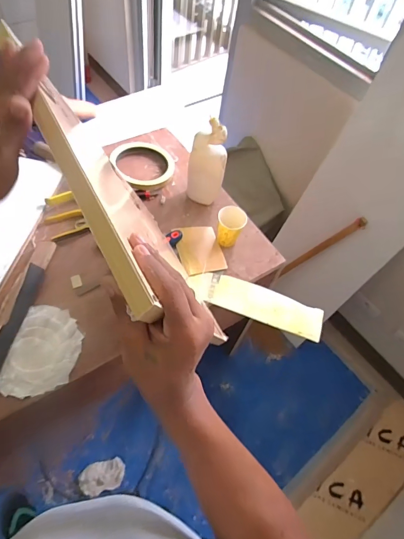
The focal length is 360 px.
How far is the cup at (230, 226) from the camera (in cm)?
91.3
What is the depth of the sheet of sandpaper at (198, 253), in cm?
93.5
